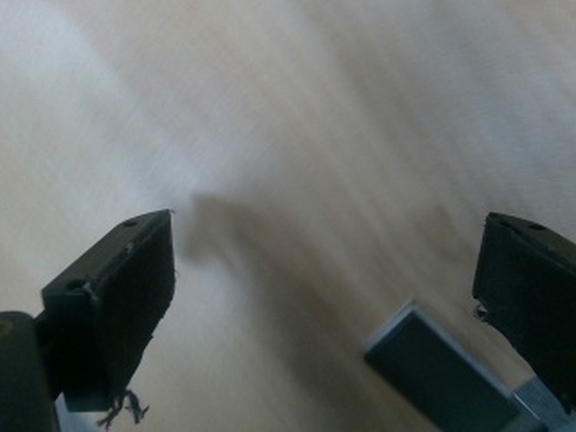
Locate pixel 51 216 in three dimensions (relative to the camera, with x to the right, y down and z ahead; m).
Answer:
(-0.069, 0.000, 0.114)

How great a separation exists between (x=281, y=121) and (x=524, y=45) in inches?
2.63

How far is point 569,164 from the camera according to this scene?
107mm

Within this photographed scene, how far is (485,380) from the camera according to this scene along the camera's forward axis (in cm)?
11.8

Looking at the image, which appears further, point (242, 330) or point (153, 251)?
point (242, 330)

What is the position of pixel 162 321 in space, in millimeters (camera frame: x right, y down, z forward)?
(-38, 32, 117)

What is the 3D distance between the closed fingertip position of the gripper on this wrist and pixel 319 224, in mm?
4

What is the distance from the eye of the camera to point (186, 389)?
121mm

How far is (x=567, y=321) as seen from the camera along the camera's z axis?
2.67 inches

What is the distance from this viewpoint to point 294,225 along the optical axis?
0.368 ft

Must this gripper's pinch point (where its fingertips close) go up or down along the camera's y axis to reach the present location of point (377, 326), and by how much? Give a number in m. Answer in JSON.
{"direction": "down", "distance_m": 0.026}

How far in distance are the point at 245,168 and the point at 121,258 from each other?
0.156ft

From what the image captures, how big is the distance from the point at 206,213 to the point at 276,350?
0.152 feet

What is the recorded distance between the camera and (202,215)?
11.2 cm

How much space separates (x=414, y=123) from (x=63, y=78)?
0.320 feet

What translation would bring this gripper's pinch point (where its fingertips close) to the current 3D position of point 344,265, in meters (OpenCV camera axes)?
(0.008, 0.008, 0.001)

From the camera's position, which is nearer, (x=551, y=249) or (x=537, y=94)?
(x=551, y=249)

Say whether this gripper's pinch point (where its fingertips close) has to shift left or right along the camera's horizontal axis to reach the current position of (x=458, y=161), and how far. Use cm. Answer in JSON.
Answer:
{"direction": "right", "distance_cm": 3.9}

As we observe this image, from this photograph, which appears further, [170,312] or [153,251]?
[170,312]

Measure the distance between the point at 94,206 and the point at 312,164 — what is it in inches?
2.52

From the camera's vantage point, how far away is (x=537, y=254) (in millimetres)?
74

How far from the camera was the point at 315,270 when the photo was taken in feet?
0.37

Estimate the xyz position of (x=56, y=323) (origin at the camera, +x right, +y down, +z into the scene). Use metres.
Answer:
(-0.037, 0.017, 0.062)

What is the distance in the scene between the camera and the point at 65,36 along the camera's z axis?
0.346 feet

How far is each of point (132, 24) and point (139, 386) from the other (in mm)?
106
